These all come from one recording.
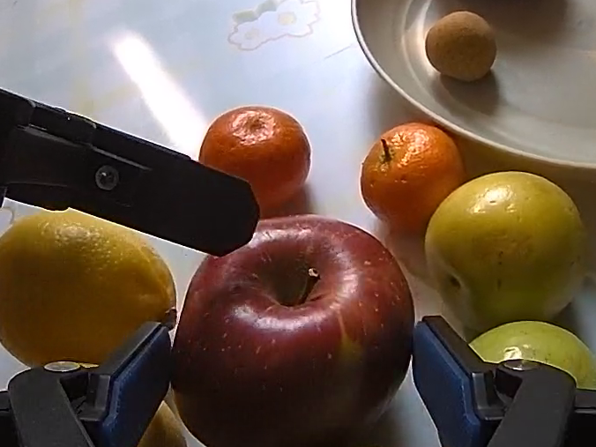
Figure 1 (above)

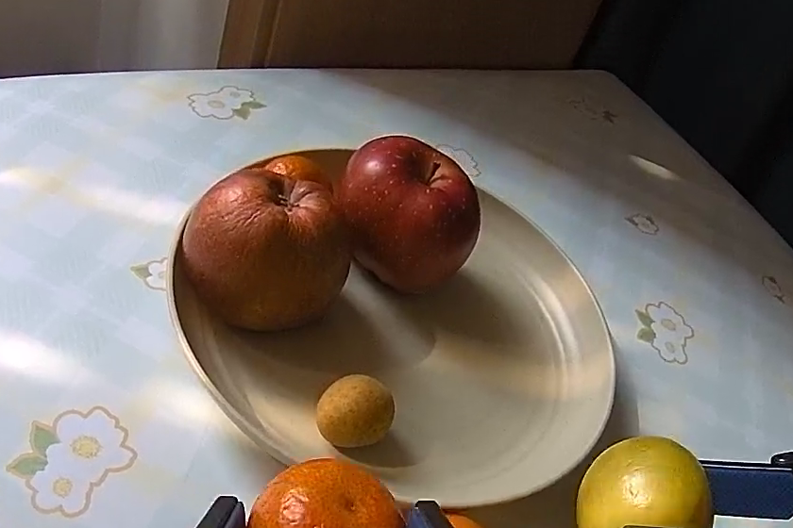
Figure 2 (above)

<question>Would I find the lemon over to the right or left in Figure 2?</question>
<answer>right</answer>
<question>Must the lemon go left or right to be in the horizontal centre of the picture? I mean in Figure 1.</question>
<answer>right</answer>
